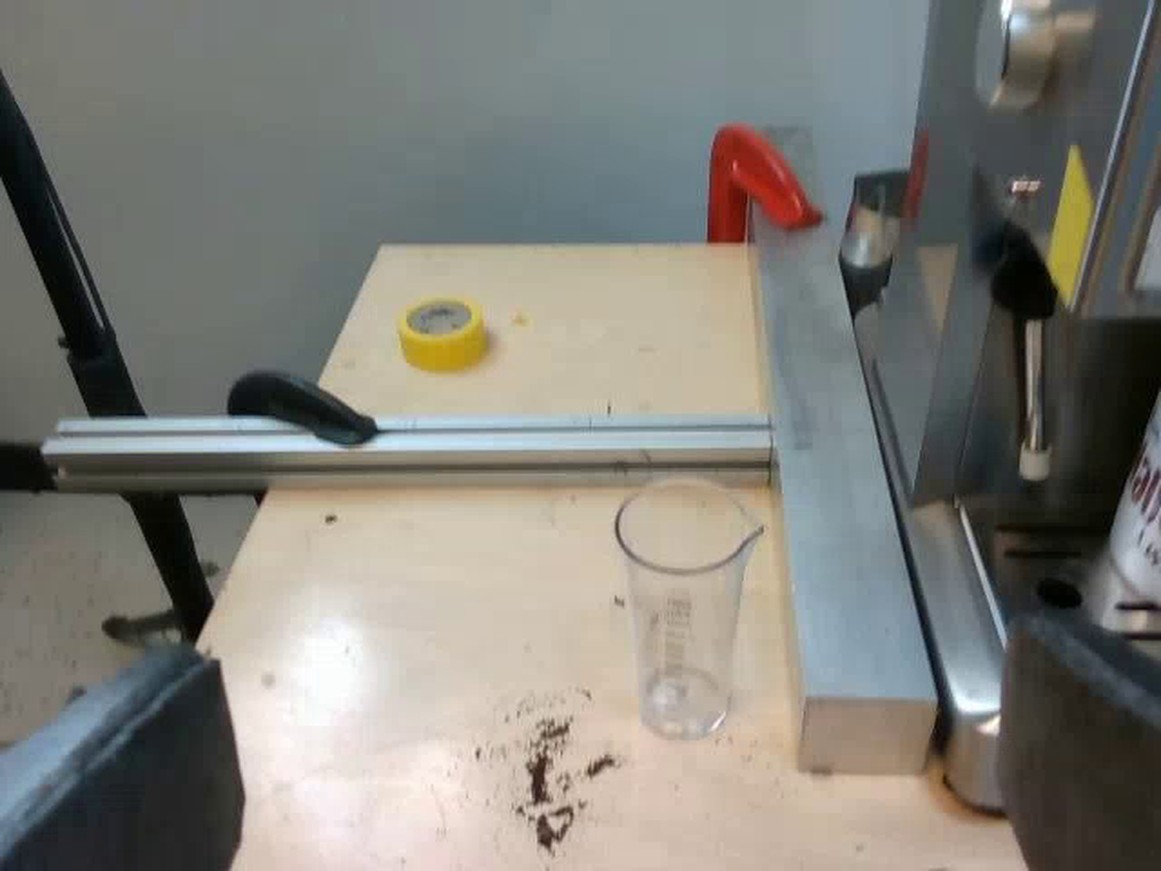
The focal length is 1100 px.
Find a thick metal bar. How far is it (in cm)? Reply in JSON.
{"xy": [178, 454], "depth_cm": 62.4}
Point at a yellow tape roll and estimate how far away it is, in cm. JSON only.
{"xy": [441, 331], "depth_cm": 70.9}
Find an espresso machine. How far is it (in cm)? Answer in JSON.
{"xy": [1009, 334], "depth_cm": 45.3}
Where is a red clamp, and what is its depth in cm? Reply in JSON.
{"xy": [748, 167], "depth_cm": 74.6}
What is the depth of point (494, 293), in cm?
76.9
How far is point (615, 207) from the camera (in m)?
1.019
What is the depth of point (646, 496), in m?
0.443
